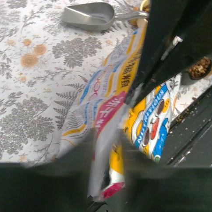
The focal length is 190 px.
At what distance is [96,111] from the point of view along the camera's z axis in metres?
0.228

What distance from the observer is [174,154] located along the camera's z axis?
17.22 inches

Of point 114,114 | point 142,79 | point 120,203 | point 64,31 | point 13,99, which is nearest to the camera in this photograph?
point 120,203

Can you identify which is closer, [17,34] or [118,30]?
[17,34]

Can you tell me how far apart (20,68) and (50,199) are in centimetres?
48.2

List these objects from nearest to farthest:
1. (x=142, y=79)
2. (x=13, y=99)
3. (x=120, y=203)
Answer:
(x=120, y=203)
(x=142, y=79)
(x=13, y=99)

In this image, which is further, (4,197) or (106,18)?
(106,18)

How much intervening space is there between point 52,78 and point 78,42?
125 millimetres

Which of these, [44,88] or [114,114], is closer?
[114,114]

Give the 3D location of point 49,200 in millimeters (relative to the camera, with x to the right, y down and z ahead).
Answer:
(-10, 16, 32)

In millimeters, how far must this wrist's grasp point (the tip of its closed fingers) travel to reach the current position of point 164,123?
175

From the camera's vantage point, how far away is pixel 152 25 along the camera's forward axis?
117 mm

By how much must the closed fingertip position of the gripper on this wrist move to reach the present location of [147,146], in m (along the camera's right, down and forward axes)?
(0.055, 0.033, 0.102)

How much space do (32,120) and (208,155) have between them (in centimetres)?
41.8

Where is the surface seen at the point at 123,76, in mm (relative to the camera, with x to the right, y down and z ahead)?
(20, -34, 222)

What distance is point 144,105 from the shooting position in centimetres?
23.1

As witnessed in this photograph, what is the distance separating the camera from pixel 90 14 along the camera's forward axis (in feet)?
1.764

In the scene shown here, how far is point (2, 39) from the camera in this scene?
480 mm

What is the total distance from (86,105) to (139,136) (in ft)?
0.301

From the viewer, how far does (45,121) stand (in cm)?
42.4

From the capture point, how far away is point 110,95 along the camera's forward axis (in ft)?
0.748

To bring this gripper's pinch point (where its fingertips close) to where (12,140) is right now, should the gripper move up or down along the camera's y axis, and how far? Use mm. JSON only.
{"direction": "down", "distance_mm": 52}

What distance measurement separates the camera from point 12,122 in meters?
0.413

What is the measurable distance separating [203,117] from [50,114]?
37.9 centimetres

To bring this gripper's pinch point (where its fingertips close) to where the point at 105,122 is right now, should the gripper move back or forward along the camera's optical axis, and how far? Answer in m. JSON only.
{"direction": "forward", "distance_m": 0.040}

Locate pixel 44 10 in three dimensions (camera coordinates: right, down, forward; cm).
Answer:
(-17.3, -26.7, 53.0)

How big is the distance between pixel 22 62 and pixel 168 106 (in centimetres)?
36.3
